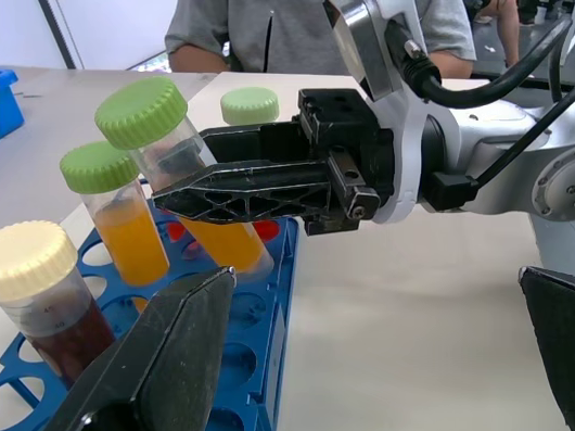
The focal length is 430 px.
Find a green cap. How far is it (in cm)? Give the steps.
Position in the image: (144, 111)
Edge pixels: (105, 136), (177, 90)
Apparent span = √((177 - 105)² + (136 - 90)²) = 85 px
True span ≈ 3.3 cm
Distance = focal length × true span / apparent span = 430 × 3.3 / 85 = 16.7 cm
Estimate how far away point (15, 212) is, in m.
0.374
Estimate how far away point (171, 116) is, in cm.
17.0
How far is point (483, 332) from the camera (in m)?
0.259
